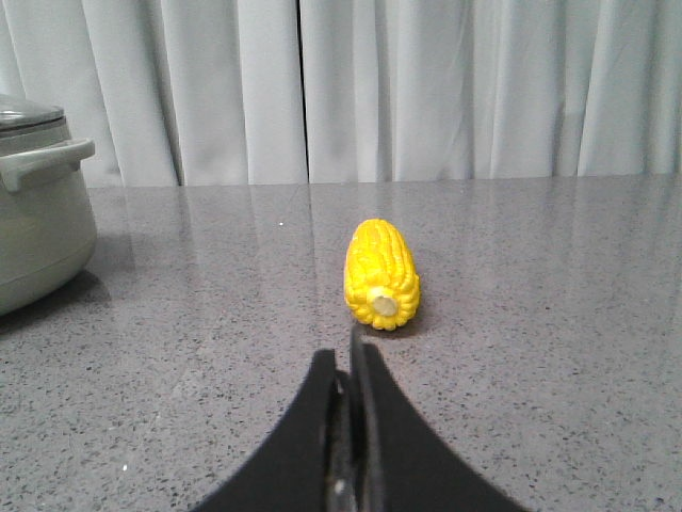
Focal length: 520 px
How much space is there between your fingertips and the corn?
Answer:
9 inches
How far is the pot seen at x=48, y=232 from the end of the gripper fingers?
Answer:
14 inches
